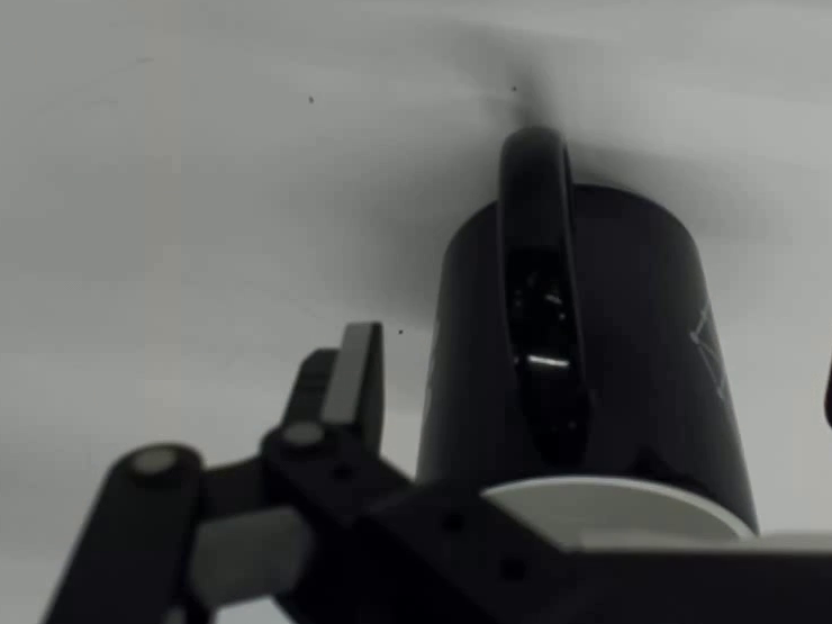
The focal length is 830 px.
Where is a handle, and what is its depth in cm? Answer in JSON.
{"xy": [537, 188], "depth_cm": 18.5}
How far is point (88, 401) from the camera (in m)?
0.341
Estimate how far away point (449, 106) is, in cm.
23.2
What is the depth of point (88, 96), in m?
0.237
